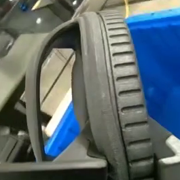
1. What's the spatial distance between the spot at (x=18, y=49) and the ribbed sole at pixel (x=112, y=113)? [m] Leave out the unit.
1.186
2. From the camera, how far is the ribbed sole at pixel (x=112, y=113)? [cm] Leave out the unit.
6.8
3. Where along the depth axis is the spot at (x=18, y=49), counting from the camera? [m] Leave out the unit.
1.167
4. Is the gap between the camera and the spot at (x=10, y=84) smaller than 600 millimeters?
Nope
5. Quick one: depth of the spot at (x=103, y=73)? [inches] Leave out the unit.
2.9
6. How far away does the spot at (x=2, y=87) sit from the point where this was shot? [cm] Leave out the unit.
101.2
